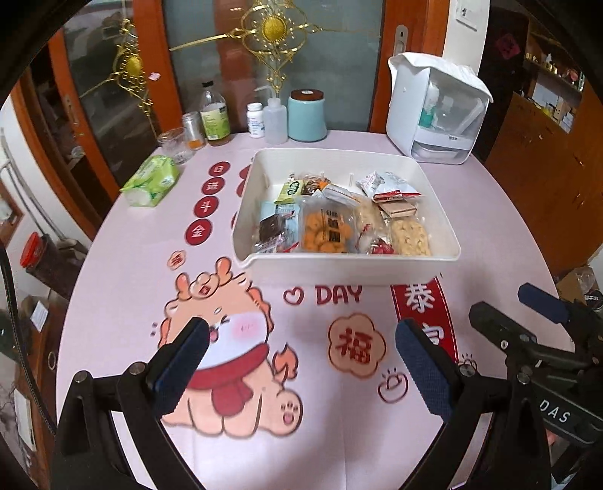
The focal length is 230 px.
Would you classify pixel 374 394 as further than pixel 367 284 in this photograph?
No

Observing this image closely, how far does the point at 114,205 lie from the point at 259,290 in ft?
1.552

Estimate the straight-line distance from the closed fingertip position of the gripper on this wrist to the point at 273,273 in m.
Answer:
0.167

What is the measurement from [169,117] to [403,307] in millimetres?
770

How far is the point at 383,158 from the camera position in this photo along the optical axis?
0.393 m

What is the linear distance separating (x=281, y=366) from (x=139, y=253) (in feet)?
1.084

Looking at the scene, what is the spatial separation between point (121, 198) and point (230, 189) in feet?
1.057

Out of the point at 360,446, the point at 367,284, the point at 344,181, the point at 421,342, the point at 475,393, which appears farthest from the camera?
the point at 344,181

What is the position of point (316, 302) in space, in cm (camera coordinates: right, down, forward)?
(2.3, 6.4, 31.6)

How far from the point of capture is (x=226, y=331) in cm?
29.1

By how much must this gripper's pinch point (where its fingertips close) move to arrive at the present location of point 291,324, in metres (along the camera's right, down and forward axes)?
(-0.011, 0.056, 0.168)

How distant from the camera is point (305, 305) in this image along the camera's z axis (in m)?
0.313

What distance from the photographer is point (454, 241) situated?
0.897 feet

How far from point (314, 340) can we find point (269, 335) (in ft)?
0.195

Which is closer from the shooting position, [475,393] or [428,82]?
[475,393]

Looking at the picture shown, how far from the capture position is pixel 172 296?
31.8cm

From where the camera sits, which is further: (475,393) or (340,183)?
(340,183)

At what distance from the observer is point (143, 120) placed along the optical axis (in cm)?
55.8

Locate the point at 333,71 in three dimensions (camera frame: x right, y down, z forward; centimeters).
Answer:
(9.5, -51.1, 49.2)

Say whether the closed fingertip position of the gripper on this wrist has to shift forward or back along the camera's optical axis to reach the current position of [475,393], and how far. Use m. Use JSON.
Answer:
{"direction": "back", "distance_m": 0.080}

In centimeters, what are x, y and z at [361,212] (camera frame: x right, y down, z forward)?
(10.0, -7.0, 36.3)

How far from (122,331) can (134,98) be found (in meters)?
0.718

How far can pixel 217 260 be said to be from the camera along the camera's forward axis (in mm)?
356

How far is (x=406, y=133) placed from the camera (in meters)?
0.477

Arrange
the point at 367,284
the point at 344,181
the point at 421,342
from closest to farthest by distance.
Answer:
the point at 421,342, the point at 367,284, the point at 344,181

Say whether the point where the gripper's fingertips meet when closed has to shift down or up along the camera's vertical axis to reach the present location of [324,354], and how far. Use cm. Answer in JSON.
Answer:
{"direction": "down", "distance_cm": 9.0}

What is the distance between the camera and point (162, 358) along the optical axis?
7.2 centimetres
